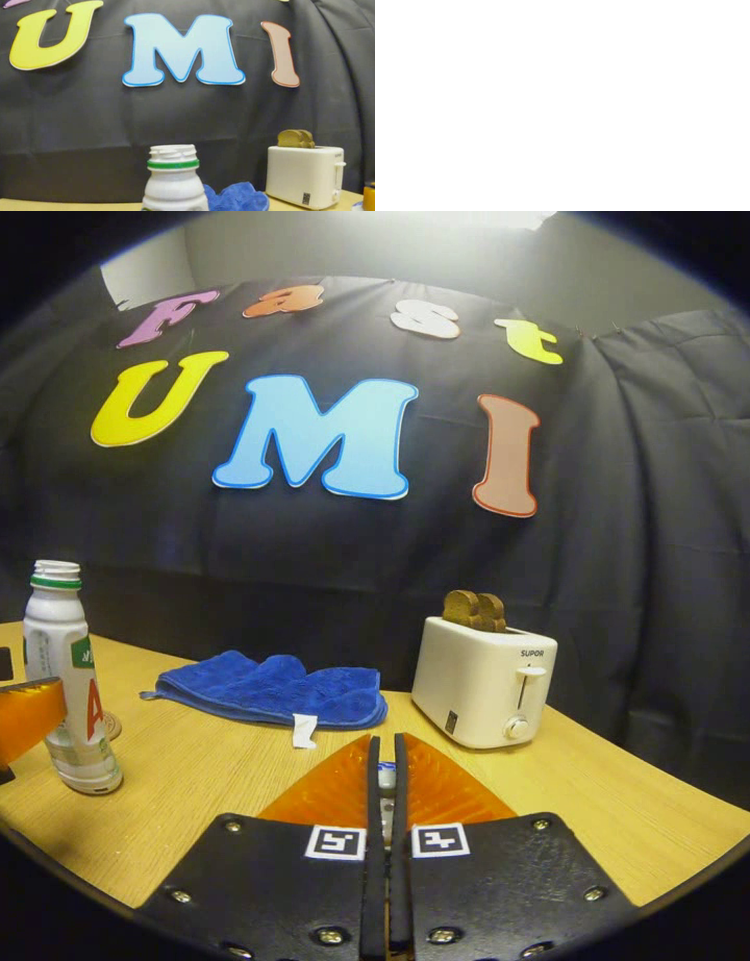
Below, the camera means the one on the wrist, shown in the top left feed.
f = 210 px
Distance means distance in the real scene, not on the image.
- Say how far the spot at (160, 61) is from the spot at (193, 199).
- 55 centimetres.
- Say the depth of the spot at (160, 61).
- 62 centimetres.
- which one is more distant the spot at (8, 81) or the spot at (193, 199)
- The spot at (8, 81).
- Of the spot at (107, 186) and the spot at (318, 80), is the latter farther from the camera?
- Yep.
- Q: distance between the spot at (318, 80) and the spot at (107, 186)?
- 96 centimetres.
